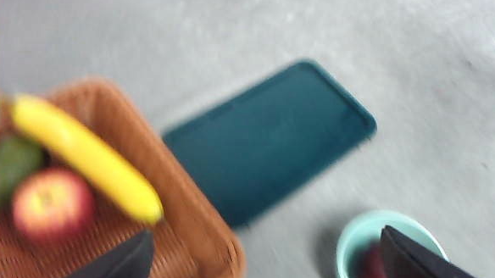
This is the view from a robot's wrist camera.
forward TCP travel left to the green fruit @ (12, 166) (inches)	9.5
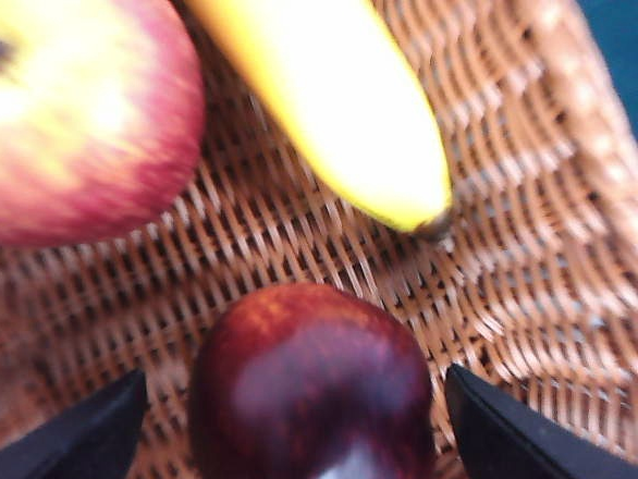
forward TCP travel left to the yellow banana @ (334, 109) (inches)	0.8
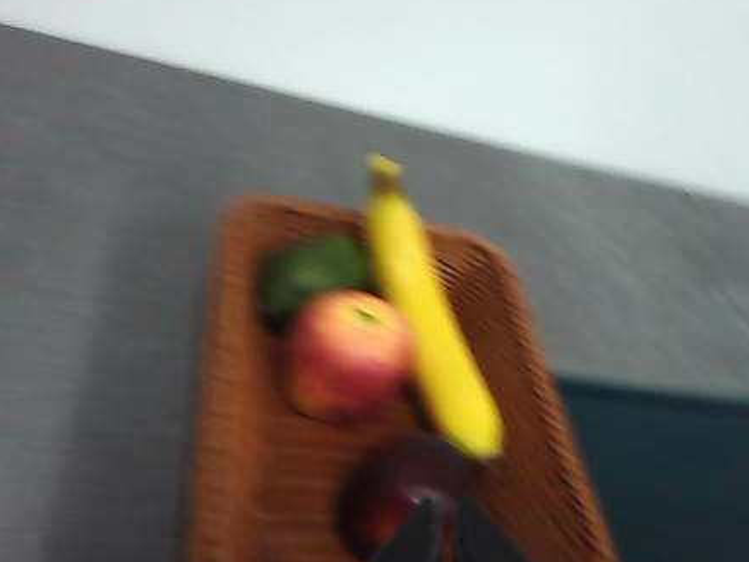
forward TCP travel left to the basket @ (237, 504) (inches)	7.7
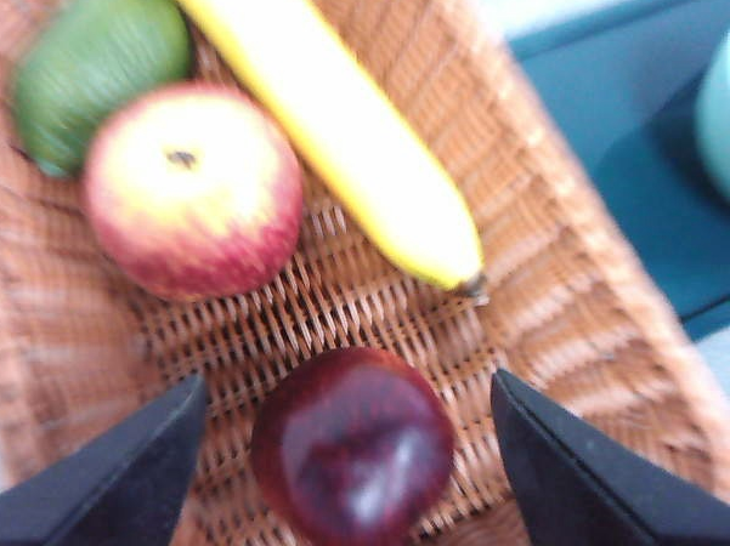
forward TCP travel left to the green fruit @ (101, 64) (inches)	4.1
